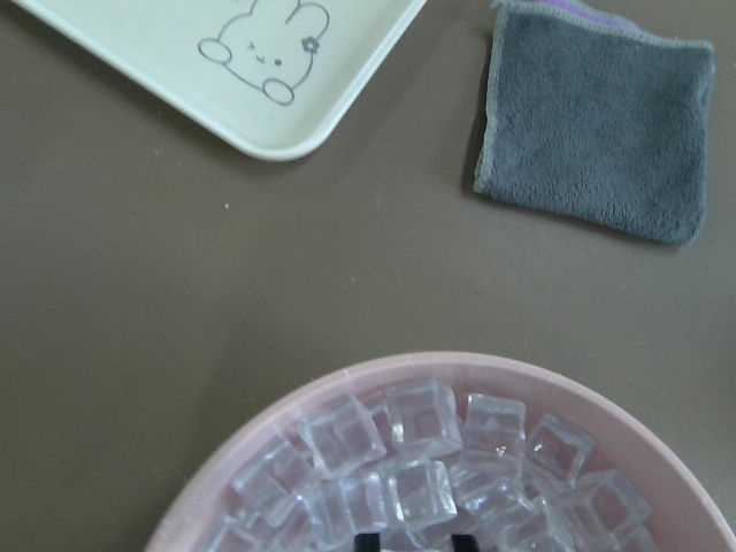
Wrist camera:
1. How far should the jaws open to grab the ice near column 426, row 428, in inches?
0.9in
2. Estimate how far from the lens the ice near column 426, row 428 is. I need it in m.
0.193m or so.
